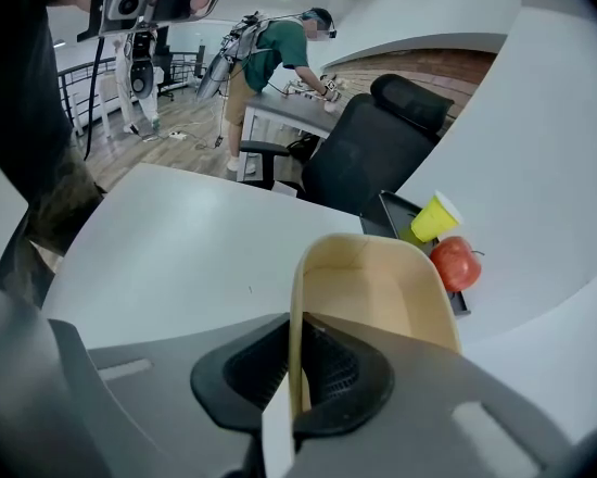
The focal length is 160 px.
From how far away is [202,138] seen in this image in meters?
1.706

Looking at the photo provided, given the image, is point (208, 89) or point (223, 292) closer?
point (223, 292)

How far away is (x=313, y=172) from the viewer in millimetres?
790

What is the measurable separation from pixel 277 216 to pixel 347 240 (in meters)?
0.162

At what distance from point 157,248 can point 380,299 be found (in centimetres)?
26.6

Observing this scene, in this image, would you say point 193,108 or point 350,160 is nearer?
point 350,160

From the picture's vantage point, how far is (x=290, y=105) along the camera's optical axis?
908 millimetres

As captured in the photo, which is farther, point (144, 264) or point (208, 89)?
point (208, 89)

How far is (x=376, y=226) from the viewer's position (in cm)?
29.4

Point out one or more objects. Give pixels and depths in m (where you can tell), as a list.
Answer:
- container (381,284): 0.149 m
- person (271,57)

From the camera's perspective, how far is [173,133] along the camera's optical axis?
5.177 feet

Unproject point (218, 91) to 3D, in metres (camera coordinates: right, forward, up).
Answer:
(-1.828, 2.736, 3.394)

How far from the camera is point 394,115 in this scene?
49.0 centimetres

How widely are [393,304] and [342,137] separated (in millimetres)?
736

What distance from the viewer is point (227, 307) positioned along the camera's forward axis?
0.564 feet

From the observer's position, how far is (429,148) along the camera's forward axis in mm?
420

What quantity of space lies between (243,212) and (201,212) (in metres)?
0.065

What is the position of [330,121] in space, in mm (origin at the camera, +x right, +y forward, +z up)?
(224, 957, 800)
